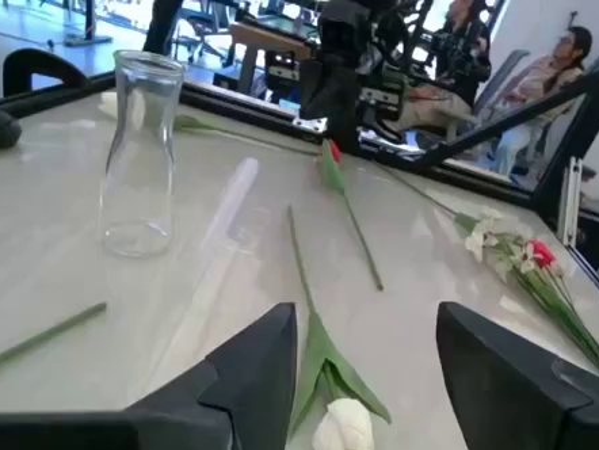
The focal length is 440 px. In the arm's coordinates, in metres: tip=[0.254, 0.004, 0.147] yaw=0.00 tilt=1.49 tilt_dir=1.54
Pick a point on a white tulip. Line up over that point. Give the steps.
White tulip: at (343, 437)
Spot straight below the gripper: below the picture
Error right in the picture ≈ 0.028 m
Error up in the picture ≈ 0.059 m
Picture right, in the arm's axes = (cos(yaw), sin(yaw)) = (cos(0.00), sin(0.00)) = (1.000, 0.000)
Picture up, in the arm's axes = (-sin(yaw), cos(yaw)) = (0.000, 1.000)
Move = error right × picture right + error up × picture up = 0.028 × (1.000, 0.000) + 0.059 × (0.000, 1.000) = (0.028, 0.059) m
Goal = tip + move = (0.254, 0.004) + (0.028, 0.059) = (0.282, 0.063) m
Length of the move = √(0.028² + 0.059²) = 0.065 m
Lined up to begin with (within 0.02 m)? 0.065 ≥ 0.02, so no
